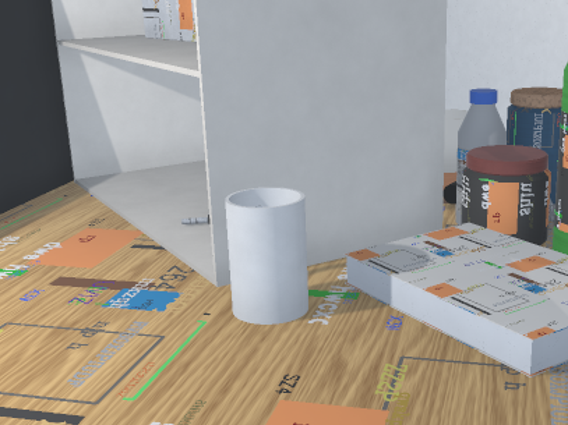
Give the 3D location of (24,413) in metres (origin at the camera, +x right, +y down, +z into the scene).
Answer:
(-0.174, 0.135, 0.550)

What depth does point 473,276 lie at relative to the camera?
0.67 metres

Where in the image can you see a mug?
(267, 254)

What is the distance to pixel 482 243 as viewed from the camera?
754 millimetres

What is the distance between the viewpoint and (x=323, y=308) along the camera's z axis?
2.285 feet

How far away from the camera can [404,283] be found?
673 mm

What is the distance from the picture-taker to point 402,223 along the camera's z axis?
2.776 feet

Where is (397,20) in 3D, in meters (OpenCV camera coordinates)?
(0.110, -0.186, 0.784)

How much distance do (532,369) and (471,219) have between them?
0.28 m

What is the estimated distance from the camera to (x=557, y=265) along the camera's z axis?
2.259ft

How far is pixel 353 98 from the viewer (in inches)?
30.75

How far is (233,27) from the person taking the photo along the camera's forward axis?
2.314 feet

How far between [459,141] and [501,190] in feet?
0.37

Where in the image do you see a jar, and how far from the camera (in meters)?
(507, 191), 0.787 meters

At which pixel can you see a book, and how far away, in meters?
(508, 296), 0.629 meters
